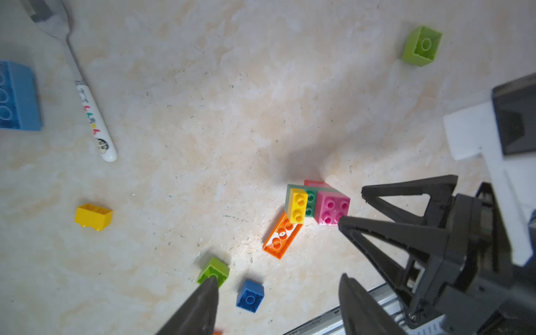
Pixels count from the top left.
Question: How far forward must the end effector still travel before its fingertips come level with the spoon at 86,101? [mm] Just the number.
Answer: 165

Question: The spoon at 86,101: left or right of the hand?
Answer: left

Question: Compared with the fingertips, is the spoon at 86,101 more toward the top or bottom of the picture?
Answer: top

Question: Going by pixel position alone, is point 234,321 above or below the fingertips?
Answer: below

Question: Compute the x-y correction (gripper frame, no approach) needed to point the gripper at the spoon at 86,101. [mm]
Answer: left by 213; up by 64

